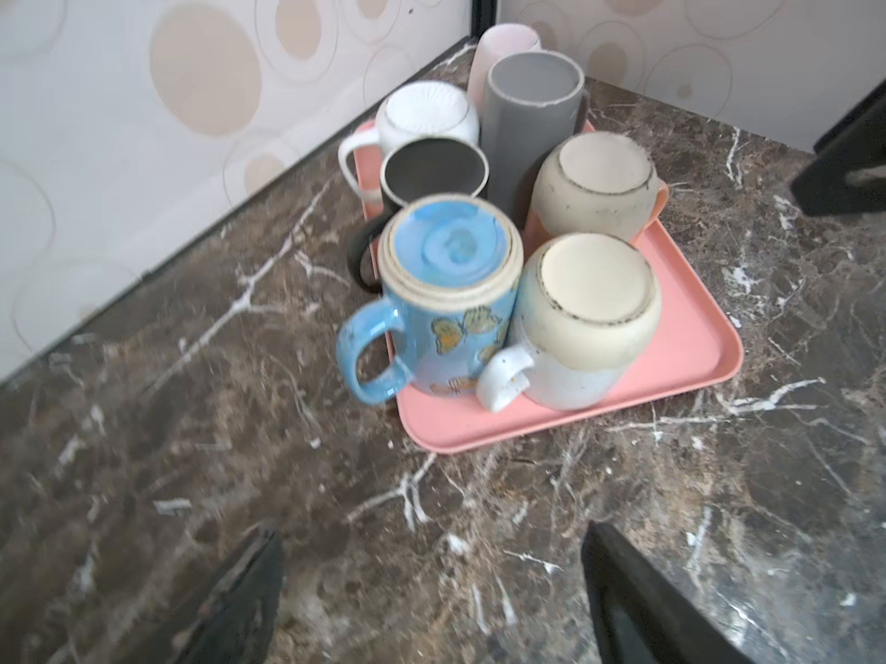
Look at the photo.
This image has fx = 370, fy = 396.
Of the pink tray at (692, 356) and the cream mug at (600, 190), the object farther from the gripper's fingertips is the pink tray.
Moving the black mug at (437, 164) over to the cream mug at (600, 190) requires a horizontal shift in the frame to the right.
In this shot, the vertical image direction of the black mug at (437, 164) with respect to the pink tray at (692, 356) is up.
